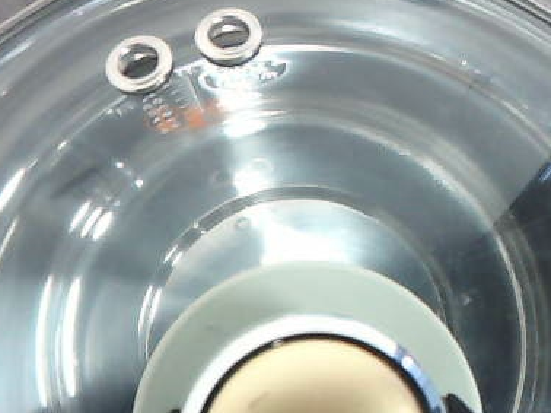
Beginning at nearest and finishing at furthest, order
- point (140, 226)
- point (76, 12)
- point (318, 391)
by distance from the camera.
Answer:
1. point (318, 391)
2. point (76, 12)
3. point (140, 226)

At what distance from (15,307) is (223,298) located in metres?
0.113

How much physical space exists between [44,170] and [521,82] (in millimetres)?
138

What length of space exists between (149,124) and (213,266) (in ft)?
0.333

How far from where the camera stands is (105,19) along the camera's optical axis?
0.599 feet

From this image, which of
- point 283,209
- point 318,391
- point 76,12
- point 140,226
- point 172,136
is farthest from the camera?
point 283,209

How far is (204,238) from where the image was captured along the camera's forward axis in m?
0.290

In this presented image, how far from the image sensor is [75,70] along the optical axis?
18.5cm

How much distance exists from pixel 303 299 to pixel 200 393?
37 mm

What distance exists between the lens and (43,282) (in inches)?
9.12

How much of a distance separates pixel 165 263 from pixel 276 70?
0.123 meters

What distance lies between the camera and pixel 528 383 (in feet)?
0.822

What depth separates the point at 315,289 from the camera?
0.455 feet

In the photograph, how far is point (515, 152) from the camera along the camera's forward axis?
0.204 meters

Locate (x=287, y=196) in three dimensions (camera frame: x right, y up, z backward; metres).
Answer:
(0.005, 0.004, -0.281)

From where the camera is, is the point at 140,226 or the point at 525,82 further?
the point at 140,226

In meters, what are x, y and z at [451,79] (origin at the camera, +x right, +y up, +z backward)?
(0.051, 0.036, -0.191)

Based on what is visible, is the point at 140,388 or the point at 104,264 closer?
the point at 140,388

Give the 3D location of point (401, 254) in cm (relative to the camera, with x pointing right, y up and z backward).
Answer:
(5.6, -2.1, -28.9)

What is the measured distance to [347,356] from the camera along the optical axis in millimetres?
108

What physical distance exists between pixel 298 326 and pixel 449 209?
0.563 ft

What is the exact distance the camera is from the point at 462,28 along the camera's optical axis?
0.181m

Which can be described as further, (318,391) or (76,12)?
(76,12)
